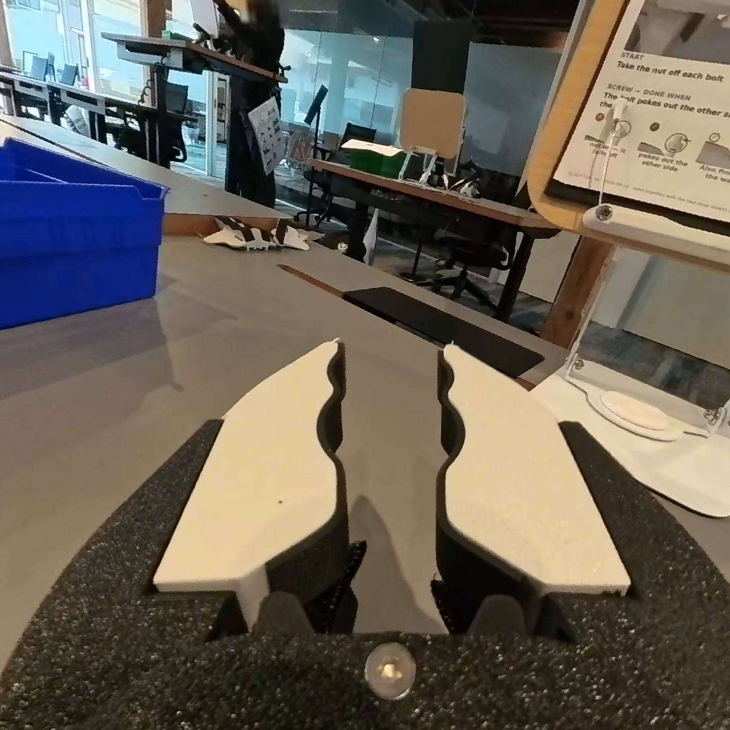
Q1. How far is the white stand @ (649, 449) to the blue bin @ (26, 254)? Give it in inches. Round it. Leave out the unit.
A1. 20

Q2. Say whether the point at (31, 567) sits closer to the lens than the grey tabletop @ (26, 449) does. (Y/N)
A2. Y

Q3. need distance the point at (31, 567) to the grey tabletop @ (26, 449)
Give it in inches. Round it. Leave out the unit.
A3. 3

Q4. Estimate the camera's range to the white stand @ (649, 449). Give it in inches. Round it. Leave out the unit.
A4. 13

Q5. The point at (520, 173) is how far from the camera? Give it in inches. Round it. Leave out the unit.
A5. 145

